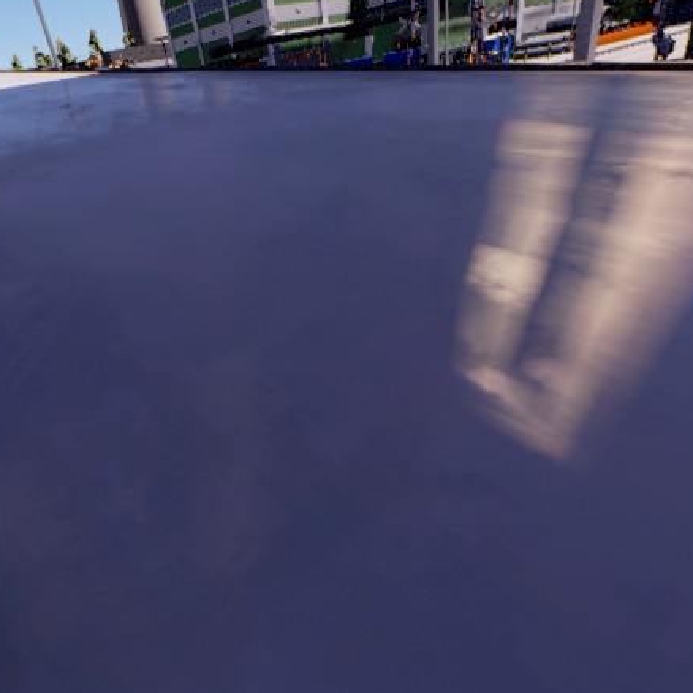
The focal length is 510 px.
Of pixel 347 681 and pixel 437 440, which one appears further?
pixel 437 440

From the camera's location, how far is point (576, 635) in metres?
0.30

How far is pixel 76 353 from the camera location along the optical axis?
59 centimetres

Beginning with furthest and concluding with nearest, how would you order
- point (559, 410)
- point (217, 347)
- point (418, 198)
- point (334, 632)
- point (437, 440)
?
point (418, 198), point (217, 347), point (559, 410), point (437, 440), point (334, 632)

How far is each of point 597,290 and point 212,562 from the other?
0.57 m

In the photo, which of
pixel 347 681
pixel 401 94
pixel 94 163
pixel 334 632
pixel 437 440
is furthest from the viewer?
pixel 401 94

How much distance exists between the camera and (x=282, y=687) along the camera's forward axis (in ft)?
0.87

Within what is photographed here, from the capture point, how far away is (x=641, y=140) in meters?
1.30

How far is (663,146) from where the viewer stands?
1.24m

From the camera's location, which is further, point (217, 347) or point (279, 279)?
point (279, 279)

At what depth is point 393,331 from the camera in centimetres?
61

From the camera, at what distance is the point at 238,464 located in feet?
1.38

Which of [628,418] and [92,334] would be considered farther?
[92,334]

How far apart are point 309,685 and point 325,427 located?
0.23 meters

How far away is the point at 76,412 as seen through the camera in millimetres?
489

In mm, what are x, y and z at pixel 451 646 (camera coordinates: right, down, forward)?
(62, 178, 289)

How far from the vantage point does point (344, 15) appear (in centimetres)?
6975

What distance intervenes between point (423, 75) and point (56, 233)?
2.24 meters

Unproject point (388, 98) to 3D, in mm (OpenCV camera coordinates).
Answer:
(145, -952, 2160)

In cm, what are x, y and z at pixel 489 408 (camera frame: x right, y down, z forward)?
(13, 6, 48)

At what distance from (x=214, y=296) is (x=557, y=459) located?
19.1 inches

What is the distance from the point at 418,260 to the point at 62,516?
588mm

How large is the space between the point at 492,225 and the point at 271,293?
1.31 feet
